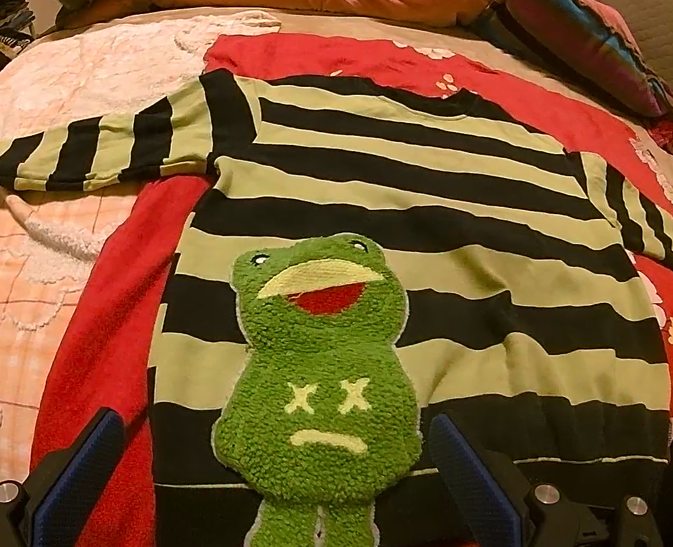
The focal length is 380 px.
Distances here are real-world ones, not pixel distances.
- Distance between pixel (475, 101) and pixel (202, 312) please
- 43.4 centimetres
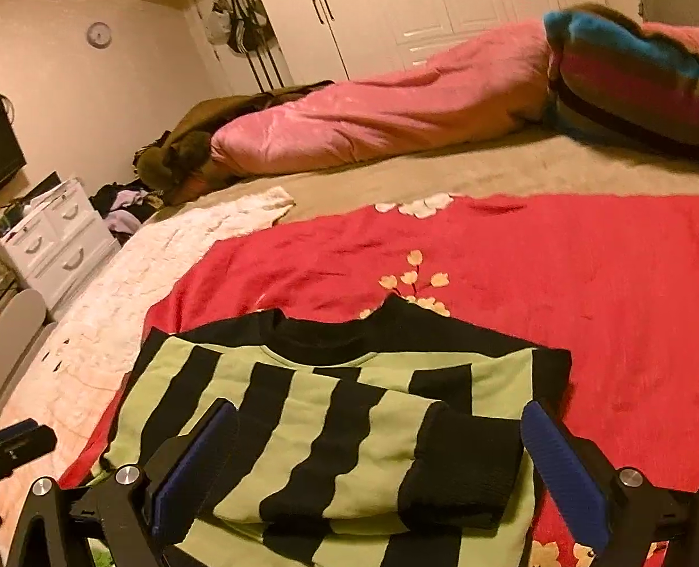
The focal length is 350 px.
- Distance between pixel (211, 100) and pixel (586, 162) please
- 103.1 centimetres
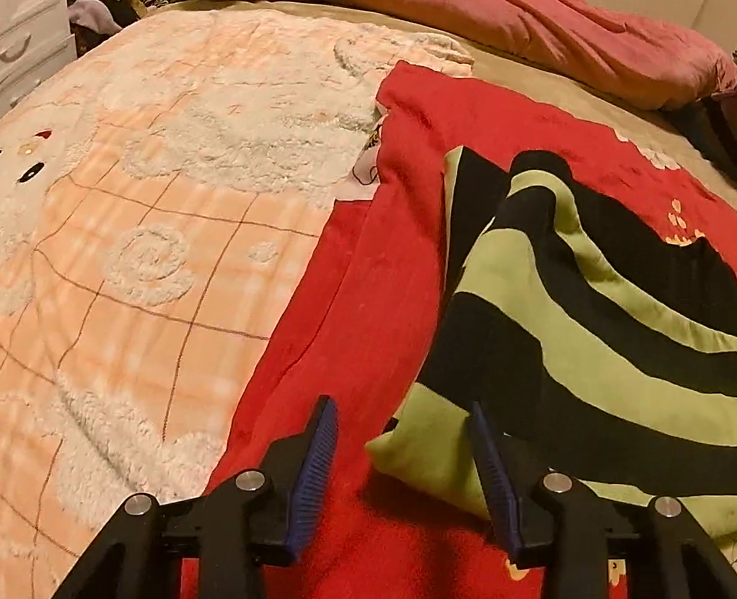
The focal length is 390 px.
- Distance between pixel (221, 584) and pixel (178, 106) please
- 40.5 centimetres
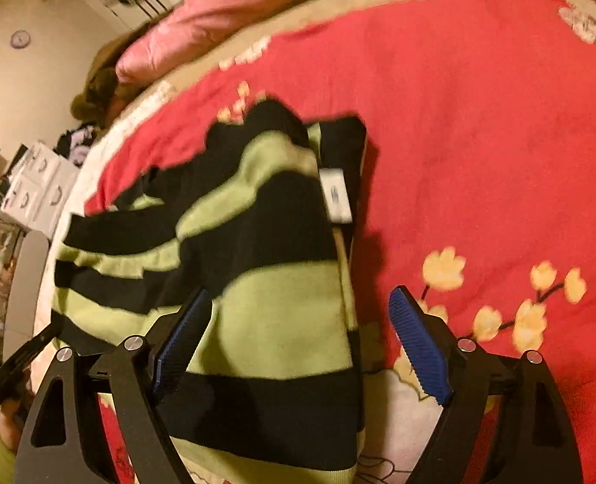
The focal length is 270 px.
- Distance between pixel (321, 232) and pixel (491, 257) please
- 8.7 centimetres
